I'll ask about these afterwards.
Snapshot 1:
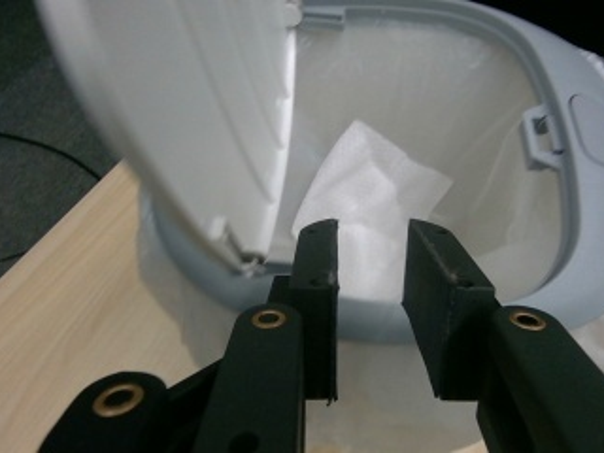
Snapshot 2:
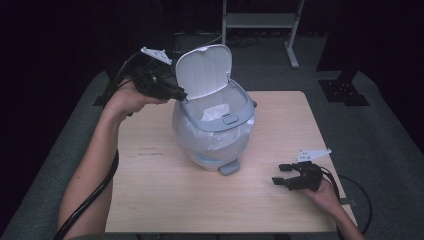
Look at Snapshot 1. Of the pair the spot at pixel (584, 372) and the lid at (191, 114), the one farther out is the lid at (191, 114).
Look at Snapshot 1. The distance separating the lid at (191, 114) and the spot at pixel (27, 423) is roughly 37.6 centimetres.
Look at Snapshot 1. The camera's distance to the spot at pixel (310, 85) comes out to 24.4 centimetres.
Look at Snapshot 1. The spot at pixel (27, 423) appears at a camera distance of 36.2 centimetres.
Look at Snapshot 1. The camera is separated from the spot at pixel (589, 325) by 14.0 centimetres.
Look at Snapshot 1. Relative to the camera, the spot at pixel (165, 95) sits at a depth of 9.7 centimetres.
